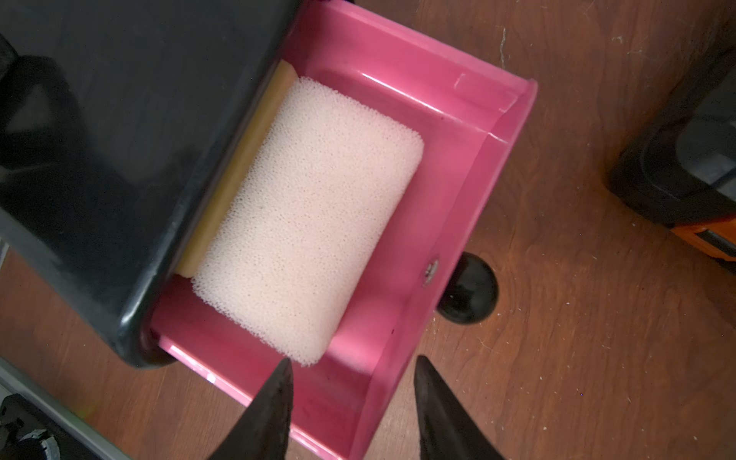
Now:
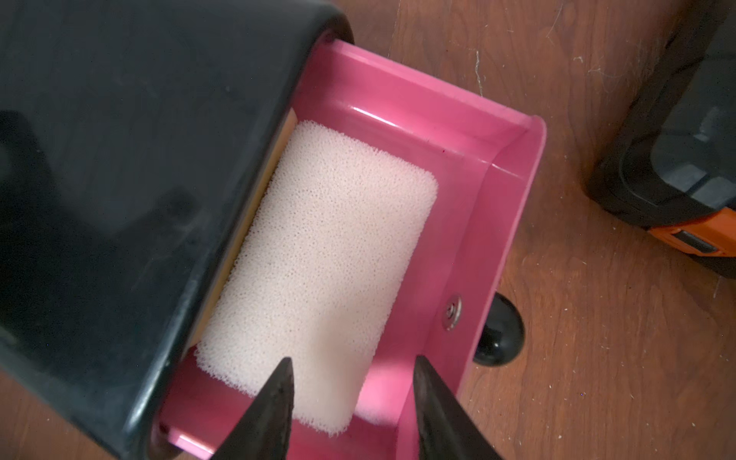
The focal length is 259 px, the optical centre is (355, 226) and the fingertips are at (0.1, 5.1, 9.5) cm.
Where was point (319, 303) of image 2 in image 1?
[302, 248]
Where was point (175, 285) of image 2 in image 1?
[166, 210]
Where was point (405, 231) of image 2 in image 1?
[387, 188]
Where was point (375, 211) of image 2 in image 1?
[361, 166]
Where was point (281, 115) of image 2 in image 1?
[270, 63]
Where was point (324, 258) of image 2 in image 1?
[310, 207]
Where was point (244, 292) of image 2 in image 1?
[237, 232]
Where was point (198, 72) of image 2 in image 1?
[201, 24]
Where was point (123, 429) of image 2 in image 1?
[117, 323]
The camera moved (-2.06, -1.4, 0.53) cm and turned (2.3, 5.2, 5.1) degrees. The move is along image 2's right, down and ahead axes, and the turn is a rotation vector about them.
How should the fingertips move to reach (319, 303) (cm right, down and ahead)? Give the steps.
Match in image 1: (302, 248)
Lens distortion: small
With the camera's turn undone = (302, 248) rotated by (-2.3, -5.2, -5.1) degrees = (279, 265)
Disparity in x = 279 - 319 = -40 px
Pixels from centre = 279 - 355 = -76 px
Depth = (focal length × move right - pixels from centre × move ahead) / disparity = (259 × (-2.06) - (-76) × 0.53) / (-40) = (-533.54 - (-40.28)) / (-40) = -493.26 / (-40) = 12.3 cm
Right of the camera ≈ -1.7 cm
Down from the camera ≈ 3.4 cm
Offset = (right, down, depth) - fingertips = (-1.7, 3.4, 12.3) - (0.1, 5.1, 9.5) = (-1.8, -1.7, 2.8) cm
If I closed now, would that point be between the fingertips? no
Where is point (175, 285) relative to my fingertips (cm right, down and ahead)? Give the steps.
Match in image 1: (166, 210)
Lens distortion: small
With the camera's turn undone = (166, 210) rotated by (-2.3, -5.2, -5.1) degrees = (127, 239)
Disparity in x = 127 - 175 = -48 px
Pixels from centre = 127 - 355 = -228 px
Depth = (focal length × move right - pixels from centre × move ahead) / disparity = (259 × (-2.06) - (-228) × 0.53) / (-48) = (-533.54 - (-120.84)) / (-48) = -412.7 / (-48) = 8.6 cm
Right of the camera = (x - centre x) × depth / focal length = (175 - 355) × 8.6 / 259 = -6.0 cm
Down from the camera = (y - centre y) × depth / focal length = (285 - 226) × 8.6 / 259 = 2.0 cm
Offset = (right, down, depth) - fingertips = (-6.0, 2.0, 8.6) - (0.1, 5.1, 9.5) = (-6.1, -3.1, -0.9) cm
If I closed now, would that point be between the fingertips? no
